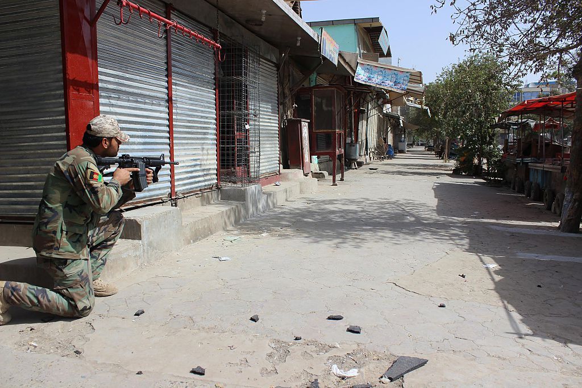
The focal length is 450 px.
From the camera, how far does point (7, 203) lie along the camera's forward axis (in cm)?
490

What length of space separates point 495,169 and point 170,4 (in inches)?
521

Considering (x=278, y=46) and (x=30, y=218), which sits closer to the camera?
(x=30, y=218)

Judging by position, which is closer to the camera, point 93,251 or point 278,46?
point 93,251

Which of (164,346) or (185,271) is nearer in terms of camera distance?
(164,346)

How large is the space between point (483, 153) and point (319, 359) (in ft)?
54.2

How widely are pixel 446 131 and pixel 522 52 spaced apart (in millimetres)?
15369

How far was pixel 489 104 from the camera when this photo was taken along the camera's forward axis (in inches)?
714

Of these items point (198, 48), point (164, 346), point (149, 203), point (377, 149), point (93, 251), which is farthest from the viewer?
point (377, 149)

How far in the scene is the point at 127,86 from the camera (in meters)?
5.52

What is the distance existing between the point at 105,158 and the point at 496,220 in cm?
713

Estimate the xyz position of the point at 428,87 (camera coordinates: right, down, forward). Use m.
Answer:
(12.17, -9.48, 40.09)

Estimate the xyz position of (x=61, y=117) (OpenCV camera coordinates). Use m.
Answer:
(-2.37, -0.79, 4.65)

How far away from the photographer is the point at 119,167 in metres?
3.93

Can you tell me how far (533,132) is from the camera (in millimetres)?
13203

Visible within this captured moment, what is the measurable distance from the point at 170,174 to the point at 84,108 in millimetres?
1959

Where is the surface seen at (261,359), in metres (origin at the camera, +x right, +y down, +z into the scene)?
(-0.20, 1.09, 2.97)

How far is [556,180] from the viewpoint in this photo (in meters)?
9.86

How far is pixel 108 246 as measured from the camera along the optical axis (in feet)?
13.3

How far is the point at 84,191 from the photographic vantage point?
344cm

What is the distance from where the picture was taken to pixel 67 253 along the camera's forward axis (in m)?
3.47

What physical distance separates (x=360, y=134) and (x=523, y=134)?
40.4 ft

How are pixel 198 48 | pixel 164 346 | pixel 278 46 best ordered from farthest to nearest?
pixel 278 46 → pixel 198 48 → pixel 164 346
